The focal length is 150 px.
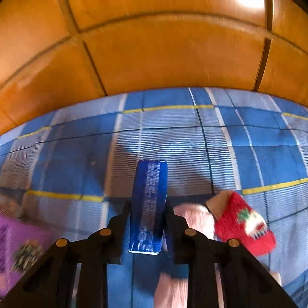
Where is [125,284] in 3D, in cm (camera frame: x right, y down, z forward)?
(-3.1, 15.0, 11.6)

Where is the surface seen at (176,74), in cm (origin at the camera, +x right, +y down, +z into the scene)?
(5.1, -17.7, 28.5)

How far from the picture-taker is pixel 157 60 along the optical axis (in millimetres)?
258

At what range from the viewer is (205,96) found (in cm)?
26.3

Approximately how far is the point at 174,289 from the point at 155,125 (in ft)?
0.73

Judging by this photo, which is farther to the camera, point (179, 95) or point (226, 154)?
point (179, 95)

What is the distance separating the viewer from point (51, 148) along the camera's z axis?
241 mm

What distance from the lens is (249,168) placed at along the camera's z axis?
0.17 meters

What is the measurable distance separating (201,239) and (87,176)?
18.2 cm

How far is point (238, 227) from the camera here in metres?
0.11

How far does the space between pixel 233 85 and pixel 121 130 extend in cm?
28.8

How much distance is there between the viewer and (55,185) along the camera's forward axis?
195 millimetres

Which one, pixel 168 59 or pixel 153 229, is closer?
pixel 153 229

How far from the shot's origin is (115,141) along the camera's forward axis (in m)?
0.23

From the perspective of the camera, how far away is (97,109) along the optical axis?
0.914ft

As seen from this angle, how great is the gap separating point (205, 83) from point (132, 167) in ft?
0.85

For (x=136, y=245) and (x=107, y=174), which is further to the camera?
(x=107, y=174)
